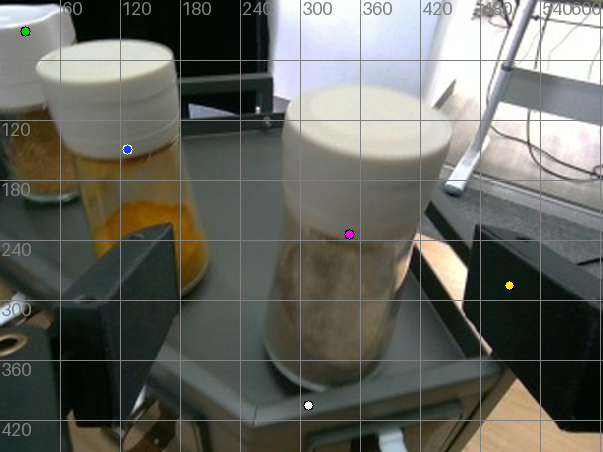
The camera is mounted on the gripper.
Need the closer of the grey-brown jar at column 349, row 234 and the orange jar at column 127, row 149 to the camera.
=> grey-brown jar
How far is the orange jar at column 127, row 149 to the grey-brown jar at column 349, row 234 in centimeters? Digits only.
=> 10.2
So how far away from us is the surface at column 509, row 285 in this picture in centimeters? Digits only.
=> 8.6
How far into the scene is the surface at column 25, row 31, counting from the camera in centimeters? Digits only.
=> 22.3
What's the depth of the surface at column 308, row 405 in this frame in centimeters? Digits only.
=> 17.4
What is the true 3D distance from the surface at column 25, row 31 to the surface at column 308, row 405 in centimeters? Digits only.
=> 24.9
